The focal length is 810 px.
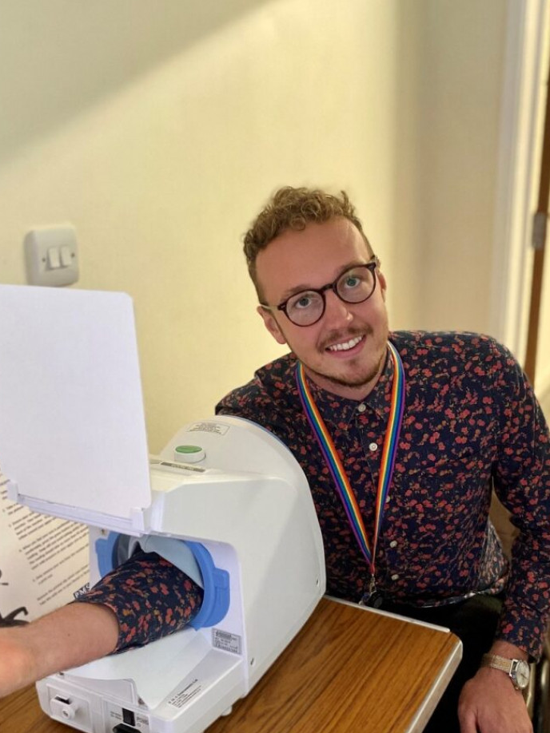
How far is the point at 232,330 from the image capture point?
1802mm

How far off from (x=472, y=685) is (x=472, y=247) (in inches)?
66.4

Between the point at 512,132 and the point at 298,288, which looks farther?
the point at 512,132

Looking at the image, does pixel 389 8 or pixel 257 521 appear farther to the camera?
pixel 389 8

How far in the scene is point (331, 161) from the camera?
2063mm

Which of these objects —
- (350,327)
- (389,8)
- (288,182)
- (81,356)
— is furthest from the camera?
(389,8)

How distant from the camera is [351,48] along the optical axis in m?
2.09

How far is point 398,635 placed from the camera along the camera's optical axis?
44.8 inches

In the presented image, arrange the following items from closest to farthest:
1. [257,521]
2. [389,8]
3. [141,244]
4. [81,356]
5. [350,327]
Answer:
1. [81,356]
2. [257,521]
3. [350,327]
4. [141,244]
5. [389,8]

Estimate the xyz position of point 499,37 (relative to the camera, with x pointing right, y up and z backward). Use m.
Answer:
(0.65, 0.96, -2.45)

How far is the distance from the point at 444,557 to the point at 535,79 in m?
1.74

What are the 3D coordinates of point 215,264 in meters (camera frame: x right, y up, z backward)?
(-0.13, 0.21, -1.71)

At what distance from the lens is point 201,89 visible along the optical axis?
1.59 meters

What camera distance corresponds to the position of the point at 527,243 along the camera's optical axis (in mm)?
2702

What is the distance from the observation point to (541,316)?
3.31 meters

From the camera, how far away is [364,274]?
126cm

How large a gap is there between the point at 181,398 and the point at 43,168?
58 centimetres

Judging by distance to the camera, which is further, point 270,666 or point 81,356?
point 270,666

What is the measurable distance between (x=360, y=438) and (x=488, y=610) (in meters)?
0.40

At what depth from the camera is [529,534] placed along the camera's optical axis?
1385 mm

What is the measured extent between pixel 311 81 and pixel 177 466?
49.5 inches

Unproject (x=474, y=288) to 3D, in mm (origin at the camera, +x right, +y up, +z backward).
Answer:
(647, 251, -2686)

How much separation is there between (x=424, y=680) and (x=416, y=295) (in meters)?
1.80
